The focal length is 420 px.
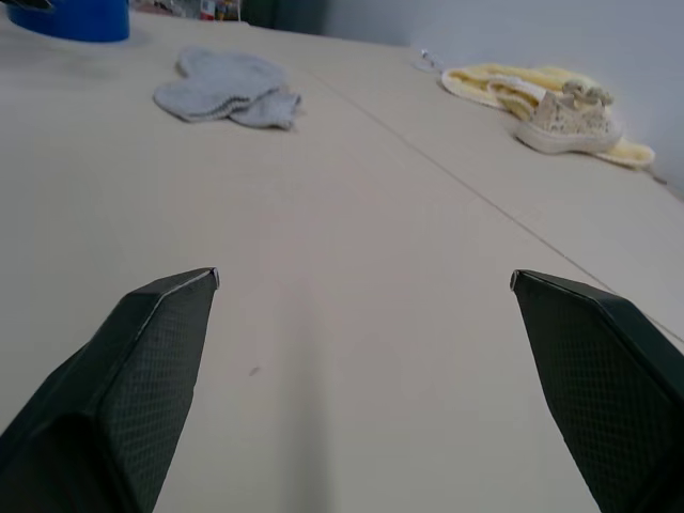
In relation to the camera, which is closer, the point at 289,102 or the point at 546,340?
the point at 546,340

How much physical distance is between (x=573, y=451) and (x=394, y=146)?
388 mm

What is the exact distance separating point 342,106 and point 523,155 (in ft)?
0.80

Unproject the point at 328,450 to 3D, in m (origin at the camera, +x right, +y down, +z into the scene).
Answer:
(-0.005, 0.074, 0.158)

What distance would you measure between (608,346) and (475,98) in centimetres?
73.0

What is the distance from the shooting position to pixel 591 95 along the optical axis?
56.7 centimetres

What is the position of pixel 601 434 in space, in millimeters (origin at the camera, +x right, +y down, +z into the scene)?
(42, 29, 67)

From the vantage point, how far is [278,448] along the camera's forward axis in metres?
0.15

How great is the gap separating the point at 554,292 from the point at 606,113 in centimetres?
61.7

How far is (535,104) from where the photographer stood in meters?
0.67

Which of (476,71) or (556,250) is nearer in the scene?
(556,250)

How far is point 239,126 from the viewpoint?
379 mm

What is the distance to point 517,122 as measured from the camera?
0.68 m

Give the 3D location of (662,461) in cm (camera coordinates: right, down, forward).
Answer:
(4.3, 2.8, 5.6)

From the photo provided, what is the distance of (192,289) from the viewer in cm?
8.5

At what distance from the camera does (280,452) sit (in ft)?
0.50

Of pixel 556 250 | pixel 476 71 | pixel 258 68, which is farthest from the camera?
pixel 476 71

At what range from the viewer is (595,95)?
1.848 feet

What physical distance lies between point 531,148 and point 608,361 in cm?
58.0

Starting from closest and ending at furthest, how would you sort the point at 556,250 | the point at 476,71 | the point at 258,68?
1. the point at 556,250
2. the point at 258,68
3. the point at 476,71

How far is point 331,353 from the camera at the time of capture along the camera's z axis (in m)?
0.20

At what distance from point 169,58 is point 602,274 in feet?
1.63

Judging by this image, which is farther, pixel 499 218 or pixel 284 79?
pixel 284 79
